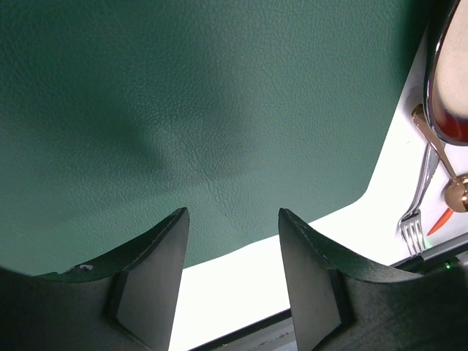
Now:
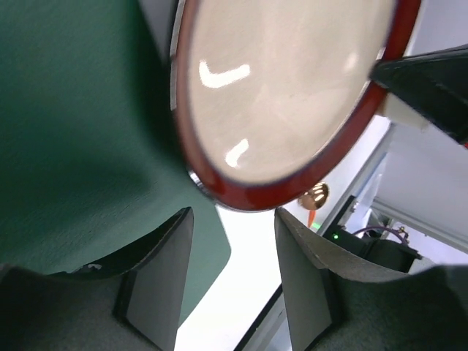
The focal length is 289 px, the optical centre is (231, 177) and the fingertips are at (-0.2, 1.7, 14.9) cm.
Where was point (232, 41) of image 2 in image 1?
out of view
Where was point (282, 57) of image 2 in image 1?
out of view
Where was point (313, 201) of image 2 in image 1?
[460, 198]
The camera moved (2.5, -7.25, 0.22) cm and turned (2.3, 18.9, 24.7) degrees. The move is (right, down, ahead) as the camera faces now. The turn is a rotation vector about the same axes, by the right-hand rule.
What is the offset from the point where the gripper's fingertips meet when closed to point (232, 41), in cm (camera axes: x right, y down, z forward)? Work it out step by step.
Match in image 1: out of view, so can't triangulate
Depth: about 13.6 cm
Right of the camera = (x - centre x) * depth / focal length = (232 - 231) * 13.6 / 289 = 0.0 cm
Down from the camera = (y - centre y) * depth / focal length = (41 - 177) * 13.6 / 289 = -6.4 cm
Offset = (right, down, depth) - fingertips = (0.0, -6.4, 13.6) - (-0.2, 1.7, 14.9) = (0.2, -8.1, -1.3) cm
Between the fingers? no
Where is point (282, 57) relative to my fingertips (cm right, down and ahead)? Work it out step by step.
Match in image 1: out of view, so can't triangulate
Depth: about 16.6 cm
Right of the camera = (x - centre x) * depth / focal length = (282 - 231) * 16.6 / 289 = 2.9 cm
Down from the camera = (y - centre y) * depth / focal length = (57 - 177) * 16.6 / 289 = -6.9 cm
Offset = (right, down, depth) - fingertips = (2.9, -6.9, 16.6) - (-0.2, 1.7, 14.9) = (3.1, -8.6, 1.7) cm
Between the fingers? no
